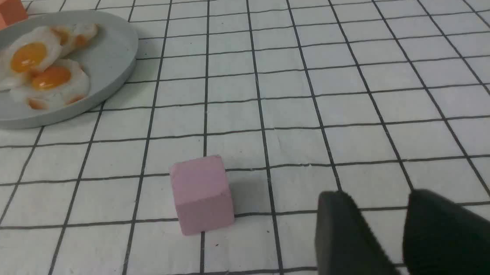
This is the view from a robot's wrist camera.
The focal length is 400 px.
Q1. Is the width of the pink cube above 23 millimetres?
A1. yes

